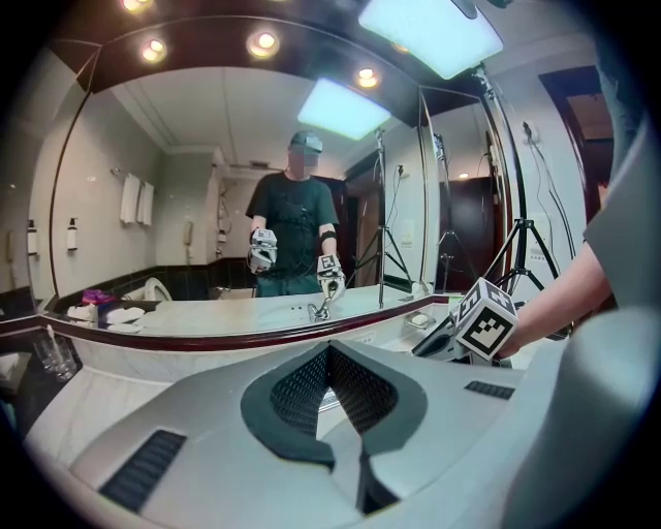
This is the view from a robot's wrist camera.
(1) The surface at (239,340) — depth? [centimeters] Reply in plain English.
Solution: Depth: 28cm.
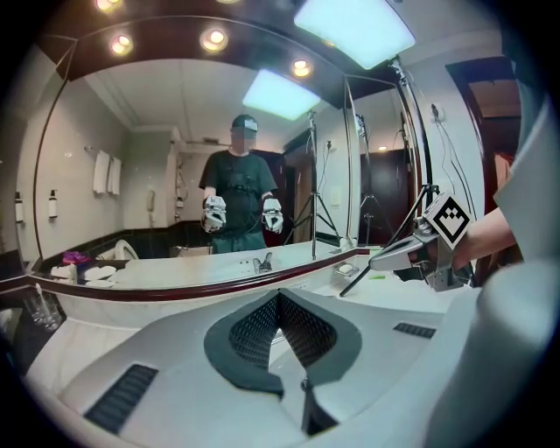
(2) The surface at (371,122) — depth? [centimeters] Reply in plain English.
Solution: Depth: 70cm.
